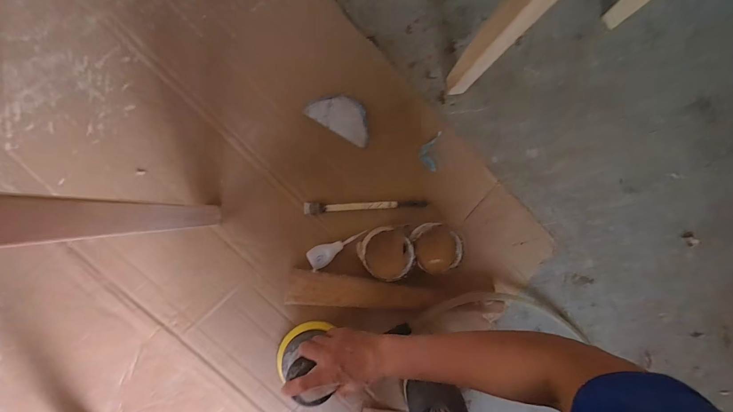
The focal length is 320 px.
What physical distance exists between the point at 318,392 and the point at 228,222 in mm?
287

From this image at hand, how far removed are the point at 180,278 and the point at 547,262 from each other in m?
0.627

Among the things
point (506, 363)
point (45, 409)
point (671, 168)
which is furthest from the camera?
point (671, 168)

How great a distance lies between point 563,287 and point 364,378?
420 millimetres

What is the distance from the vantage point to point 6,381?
438 mm

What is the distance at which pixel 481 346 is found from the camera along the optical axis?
13.35 inches

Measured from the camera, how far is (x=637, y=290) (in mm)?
629

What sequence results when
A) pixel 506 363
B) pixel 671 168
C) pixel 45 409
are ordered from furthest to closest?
pixel 671 168, pixel 45 409, pixel 506 363

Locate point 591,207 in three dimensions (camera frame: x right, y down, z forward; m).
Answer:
(0.428, 0.003, 0.598)

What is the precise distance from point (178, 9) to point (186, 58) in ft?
0.258

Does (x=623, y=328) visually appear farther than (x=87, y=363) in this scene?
Yes

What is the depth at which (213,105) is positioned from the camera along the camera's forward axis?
50.0 cm

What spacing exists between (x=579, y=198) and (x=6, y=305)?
3.085 feet

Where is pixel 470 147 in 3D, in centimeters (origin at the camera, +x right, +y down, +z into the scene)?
(18.7, -10.6, 56.9)

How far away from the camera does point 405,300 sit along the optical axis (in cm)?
52.4

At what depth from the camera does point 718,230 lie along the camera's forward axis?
2.035 feet

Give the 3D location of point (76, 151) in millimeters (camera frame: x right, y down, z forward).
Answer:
(-434, -81, 471)

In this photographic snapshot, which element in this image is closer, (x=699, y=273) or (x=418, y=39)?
(x=418, y=39)

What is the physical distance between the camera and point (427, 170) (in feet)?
1.815

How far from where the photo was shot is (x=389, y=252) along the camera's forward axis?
1.698 feet

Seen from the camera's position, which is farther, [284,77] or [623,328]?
[623,328]

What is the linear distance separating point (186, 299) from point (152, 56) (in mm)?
380

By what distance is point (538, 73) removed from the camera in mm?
591
